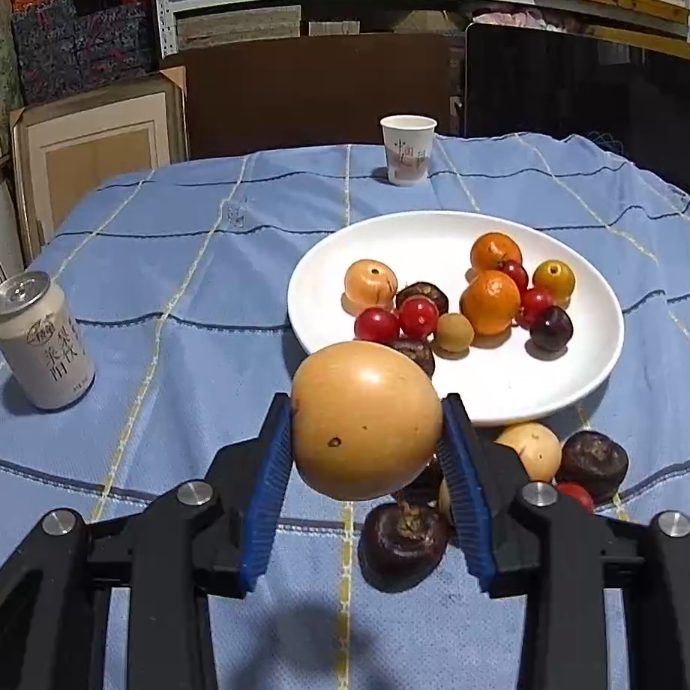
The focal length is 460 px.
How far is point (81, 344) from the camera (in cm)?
29.5
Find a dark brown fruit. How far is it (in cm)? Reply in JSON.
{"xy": [406, 538], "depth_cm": 19.9}
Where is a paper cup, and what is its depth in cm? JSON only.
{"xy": [408, 148], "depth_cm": 56.4}
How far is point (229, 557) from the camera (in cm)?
6.5
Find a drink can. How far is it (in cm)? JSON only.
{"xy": [44, 341], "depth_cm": 25.6}
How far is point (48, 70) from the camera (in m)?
1.180
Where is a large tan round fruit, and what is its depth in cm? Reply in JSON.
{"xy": [365, 418], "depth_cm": 10.2}
